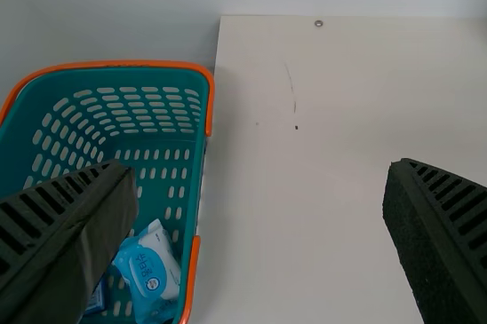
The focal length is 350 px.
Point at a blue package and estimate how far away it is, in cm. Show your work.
Location: (147, 264)
Endpoints: (135, 236), (168, 320)
Span in the image = sqrt((168 - 135)^2 + (320 - 236)^2) = 90 px
Physical span ≈ 13.1 cm
Distance = focal length * physical span / span in the image = 350 * 13.1 / 90 = 50.9 cm
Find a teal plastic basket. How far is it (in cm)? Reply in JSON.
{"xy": [140, 113], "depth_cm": 59.0}
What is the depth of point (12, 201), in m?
0.084
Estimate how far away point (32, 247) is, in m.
0.073
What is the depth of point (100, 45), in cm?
67.3
